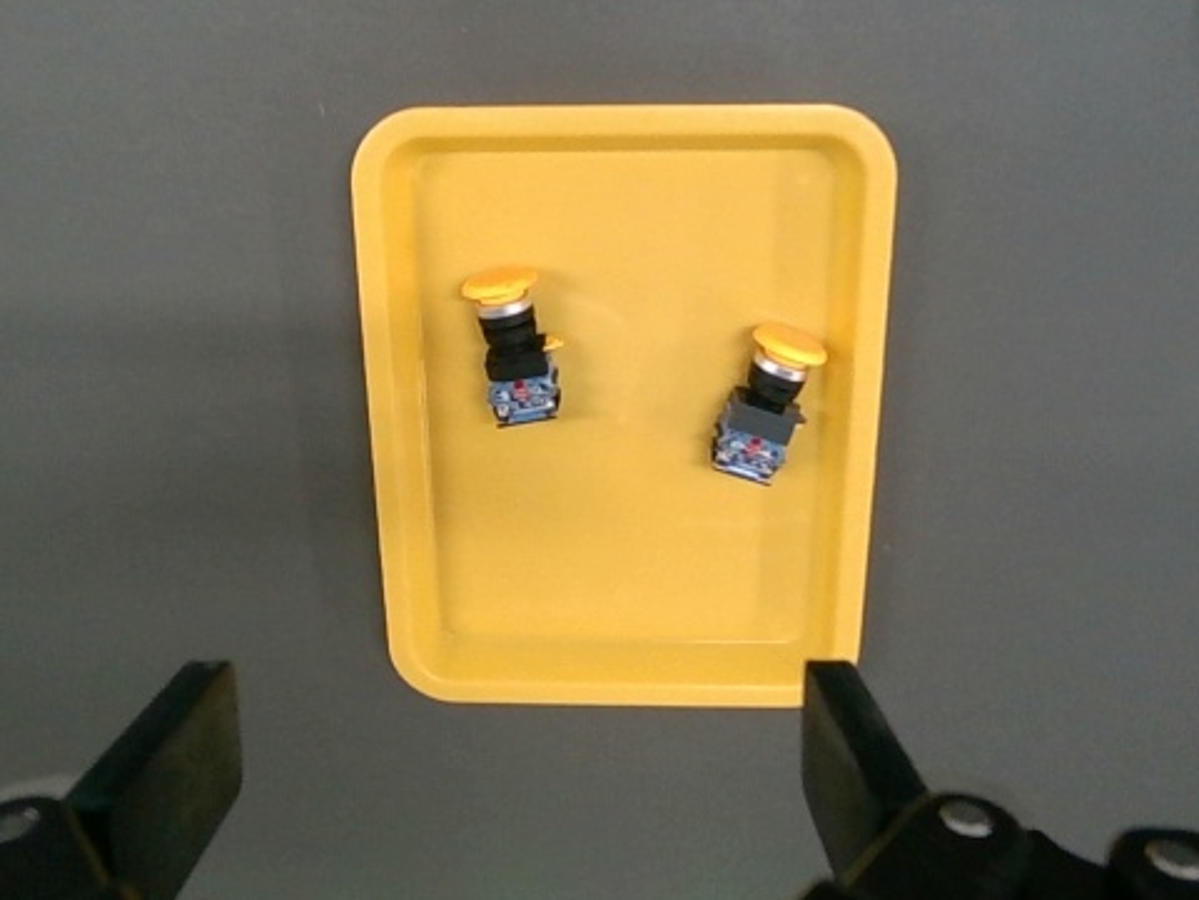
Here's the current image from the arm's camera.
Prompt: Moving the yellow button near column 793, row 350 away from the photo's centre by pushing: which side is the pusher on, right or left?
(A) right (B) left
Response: B

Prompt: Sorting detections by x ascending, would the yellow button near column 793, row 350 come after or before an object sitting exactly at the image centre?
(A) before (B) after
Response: B

